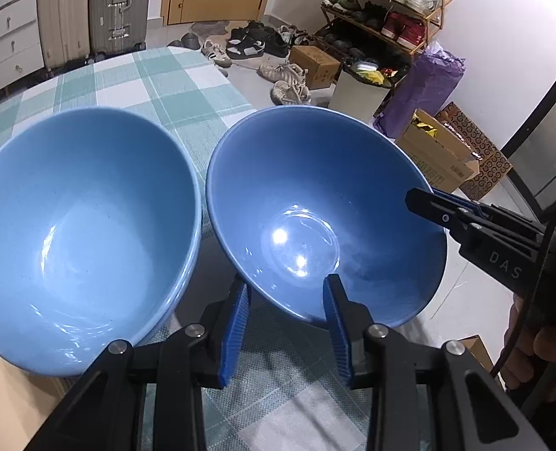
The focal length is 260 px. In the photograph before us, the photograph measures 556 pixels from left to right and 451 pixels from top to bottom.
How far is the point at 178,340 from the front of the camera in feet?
0.242

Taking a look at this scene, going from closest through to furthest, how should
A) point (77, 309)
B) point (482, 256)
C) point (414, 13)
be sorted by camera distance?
point (482, 256)
point (77, 309)
point (414, 13)

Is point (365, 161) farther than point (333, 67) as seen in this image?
No

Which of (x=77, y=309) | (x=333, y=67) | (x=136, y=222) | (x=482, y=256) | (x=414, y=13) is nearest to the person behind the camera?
(x=482, y=256)

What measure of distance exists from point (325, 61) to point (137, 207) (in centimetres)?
167.1

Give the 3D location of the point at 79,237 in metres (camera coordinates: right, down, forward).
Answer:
(-0.188, 0.014, 0.197)

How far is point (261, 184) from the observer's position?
203 millimetres

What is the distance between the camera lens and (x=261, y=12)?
212.1 cm

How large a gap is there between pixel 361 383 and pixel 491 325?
155.7 centimetres

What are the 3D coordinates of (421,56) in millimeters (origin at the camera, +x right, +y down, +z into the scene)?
(796, -934, 1064)

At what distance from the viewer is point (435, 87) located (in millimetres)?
1145

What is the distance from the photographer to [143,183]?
0.205 metres

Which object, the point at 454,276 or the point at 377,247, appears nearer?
the point at 377,247

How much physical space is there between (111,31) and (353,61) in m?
1.594

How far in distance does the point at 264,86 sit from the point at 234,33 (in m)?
0.758

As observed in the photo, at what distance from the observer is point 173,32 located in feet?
5.537

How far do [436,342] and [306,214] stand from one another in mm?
235

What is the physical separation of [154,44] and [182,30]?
402mm

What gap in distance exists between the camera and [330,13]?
1503mm

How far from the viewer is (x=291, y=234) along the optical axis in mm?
216

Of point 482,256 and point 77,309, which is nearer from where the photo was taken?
point 482,256

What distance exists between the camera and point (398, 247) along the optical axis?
0.666 feet

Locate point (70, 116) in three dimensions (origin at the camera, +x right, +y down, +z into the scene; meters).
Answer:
(-0.184, -0.093, 0.161)
